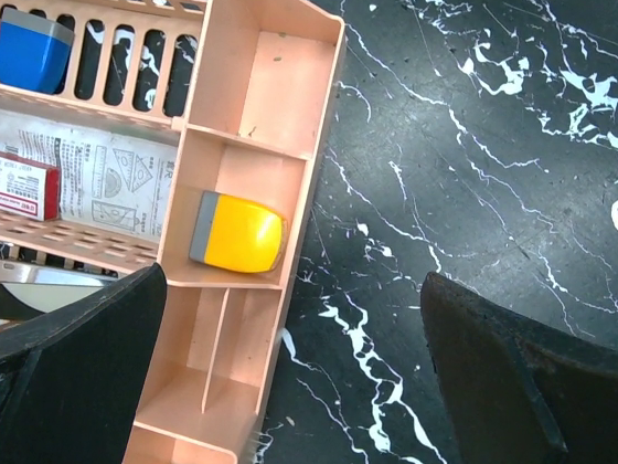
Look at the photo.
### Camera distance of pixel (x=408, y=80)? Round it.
Close to 28 cm.

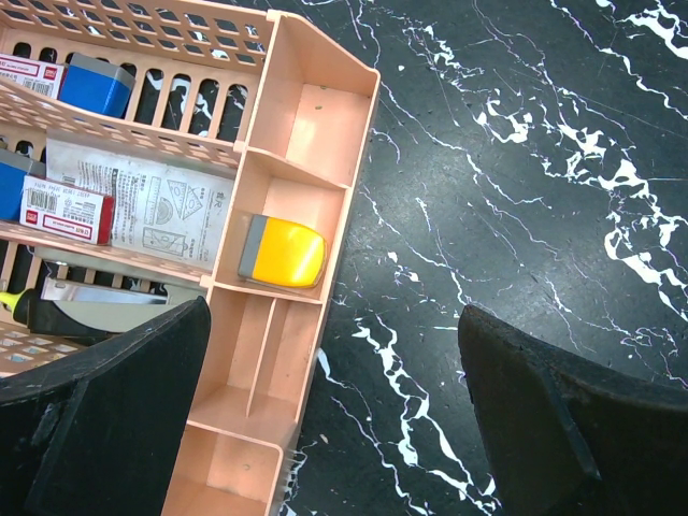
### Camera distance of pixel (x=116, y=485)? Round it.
Close to 9 cm.

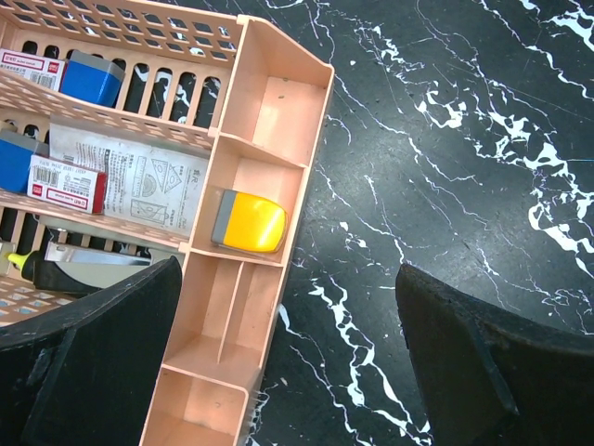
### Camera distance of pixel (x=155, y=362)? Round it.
Close to 12 cm.

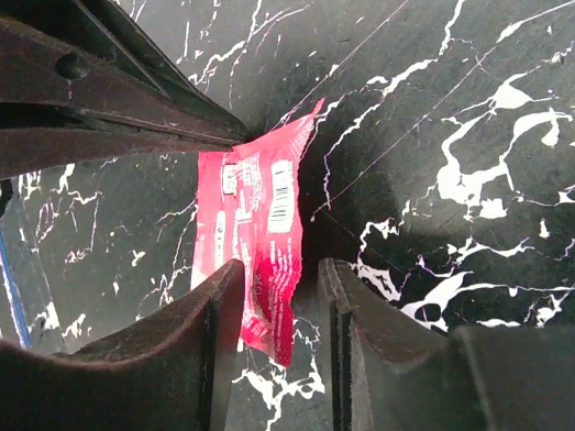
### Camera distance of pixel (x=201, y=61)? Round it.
Close to 21 cm.

